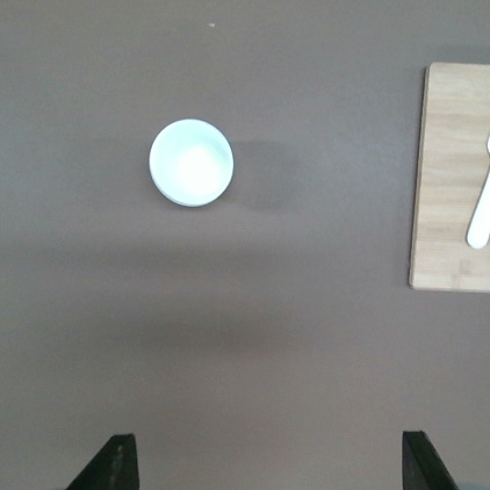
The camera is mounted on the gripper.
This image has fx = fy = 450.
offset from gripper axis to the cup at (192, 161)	0.090 m to the left / 0.138 m up
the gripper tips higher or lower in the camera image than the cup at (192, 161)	lower
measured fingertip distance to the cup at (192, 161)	0.334 m
